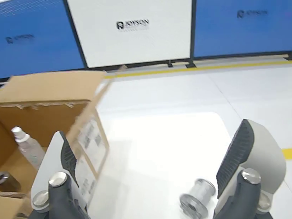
(1) Please work out how wide the spool near (x=198, y=197) is. Use cm.
Solution: 4.8 centimeters.
(2) Estimate depth: the bottle near (x=26, y=144). Use cm.
Solution: 36.7 centimeters.
(3) Where along the depth axis is the spool near (x=198, y=197), counting from the camera? Use cm.
Solution: 31.2 centimeters.
(4) Taking depth into account, what's the distance between the bottle near (x=26, y=144) and the spool near (x=198, y=197)? Use cm.
Solution: 36.8 centimeters.
